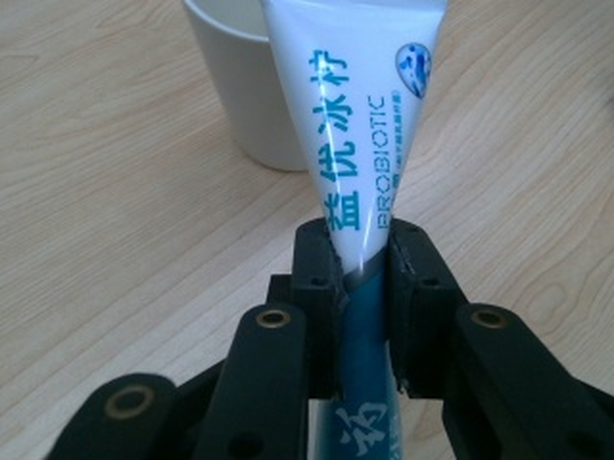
> Hey, which is nearer the camera, the tube located at <359, 144> or the point at <210, 171>?
The tube located at <359, 144>
> For this image, determine the depth of the point at <50, 175>.
Approximately 8.5 inches
> How far apart, point to point, are the tube located at <359, 144> and the point at <50, 175>?
Approximately 7.6 inches
> Measure the straight-line distance from the point at <81, 69> to the point at <164, 345>.
Approximately 6.5 inches
> Find the distance between the point at <187, 81> and the point at <394, 391>.
Approximately 8.2 inches
> What's the camera's distance to the point at <484, 160>?
Approximately 8.7 inches
> How much distance separates the camera from the point at <164, 345>?
Approximately 7.4 inches
> How much more depth does the point at <81, 69> have than the point at <394, 391>?
Approximately 5.8 inches
